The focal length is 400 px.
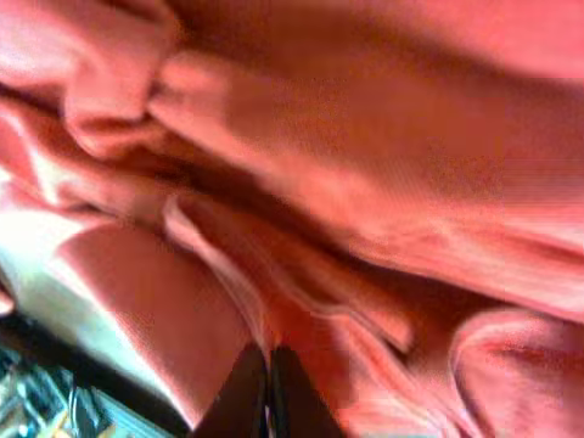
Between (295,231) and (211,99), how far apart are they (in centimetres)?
4.5

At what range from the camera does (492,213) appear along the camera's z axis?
0.08m

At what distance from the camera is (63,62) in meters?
0.12

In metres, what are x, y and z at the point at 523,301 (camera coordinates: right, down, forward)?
(0.054, 0.019, 0.096)

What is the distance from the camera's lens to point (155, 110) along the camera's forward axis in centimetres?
11.3

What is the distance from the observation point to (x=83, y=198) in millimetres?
147

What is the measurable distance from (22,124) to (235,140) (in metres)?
0.09

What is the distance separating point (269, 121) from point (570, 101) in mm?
62

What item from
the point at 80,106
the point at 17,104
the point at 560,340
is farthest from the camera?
the point at 17,104

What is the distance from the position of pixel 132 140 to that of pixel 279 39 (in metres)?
0.06

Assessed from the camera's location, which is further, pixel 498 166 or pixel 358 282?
pixel 358 282

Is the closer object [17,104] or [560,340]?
[560,340]

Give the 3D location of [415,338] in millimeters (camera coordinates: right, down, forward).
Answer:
(35, 34, 114)

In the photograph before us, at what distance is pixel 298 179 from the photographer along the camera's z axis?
0.10m

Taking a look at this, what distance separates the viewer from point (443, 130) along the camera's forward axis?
85mm

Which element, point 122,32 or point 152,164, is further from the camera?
point 152,164

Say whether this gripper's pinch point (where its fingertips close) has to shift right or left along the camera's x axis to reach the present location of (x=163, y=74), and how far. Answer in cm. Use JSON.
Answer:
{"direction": "left", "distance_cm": 3.0}

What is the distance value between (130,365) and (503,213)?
0.30 m

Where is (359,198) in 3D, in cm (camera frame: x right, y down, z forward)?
(1.6, -0.5, 9.8)

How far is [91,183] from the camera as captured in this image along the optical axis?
0.450 feet

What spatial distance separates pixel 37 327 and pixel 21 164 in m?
0.28

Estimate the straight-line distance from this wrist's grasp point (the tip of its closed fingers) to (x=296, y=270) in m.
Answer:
0.03

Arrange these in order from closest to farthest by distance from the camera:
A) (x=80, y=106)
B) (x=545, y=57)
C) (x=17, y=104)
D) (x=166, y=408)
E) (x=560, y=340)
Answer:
1. (x=545, y=57)
2. (x=560, y=340)
3. (x=80, y=106)
4. (x=17, y=104)
5. (x=166, y=408)

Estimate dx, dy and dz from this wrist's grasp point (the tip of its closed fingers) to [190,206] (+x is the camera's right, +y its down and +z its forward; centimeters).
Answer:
(-2.6, -3.8, 2.7)

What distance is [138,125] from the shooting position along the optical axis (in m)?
0.12

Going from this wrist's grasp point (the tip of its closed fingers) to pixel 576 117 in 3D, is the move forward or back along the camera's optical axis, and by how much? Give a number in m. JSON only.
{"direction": "back", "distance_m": 0.021}

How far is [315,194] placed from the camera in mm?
104
